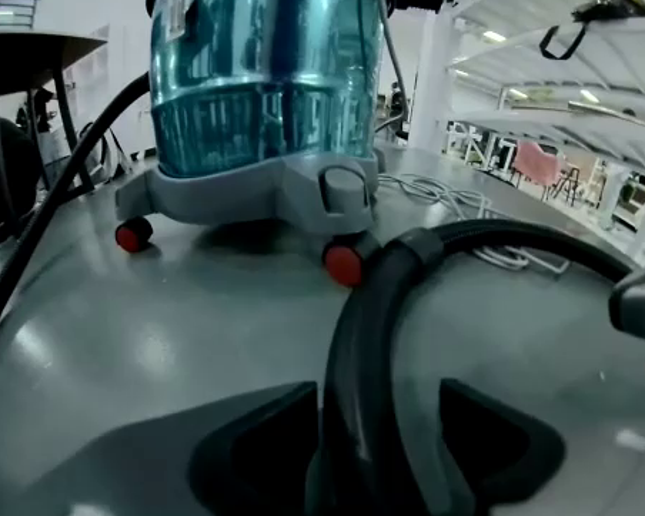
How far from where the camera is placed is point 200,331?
171 millimetres

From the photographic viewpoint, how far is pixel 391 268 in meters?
0.160

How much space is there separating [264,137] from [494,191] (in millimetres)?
718

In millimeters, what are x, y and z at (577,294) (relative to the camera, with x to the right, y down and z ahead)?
(311, 40, 149)

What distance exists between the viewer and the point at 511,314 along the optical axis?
0.148 metres

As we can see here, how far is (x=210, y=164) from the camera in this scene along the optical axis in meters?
0.200

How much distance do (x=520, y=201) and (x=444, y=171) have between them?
1.157 feet

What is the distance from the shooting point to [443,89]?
1265mm

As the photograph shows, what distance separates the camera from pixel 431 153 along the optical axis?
4.767ft

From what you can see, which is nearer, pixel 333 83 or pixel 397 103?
pixel 333 83

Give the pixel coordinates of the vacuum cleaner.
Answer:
[266,81]

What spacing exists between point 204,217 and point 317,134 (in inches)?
5.37

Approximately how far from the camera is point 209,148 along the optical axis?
0.637ft

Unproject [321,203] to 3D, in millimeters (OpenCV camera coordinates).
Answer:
(-1, -43, 169)

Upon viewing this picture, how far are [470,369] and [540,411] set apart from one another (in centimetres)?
6.0

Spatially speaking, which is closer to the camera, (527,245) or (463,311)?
(463,311)

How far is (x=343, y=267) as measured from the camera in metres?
0.194

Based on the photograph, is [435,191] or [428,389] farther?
[435,191]
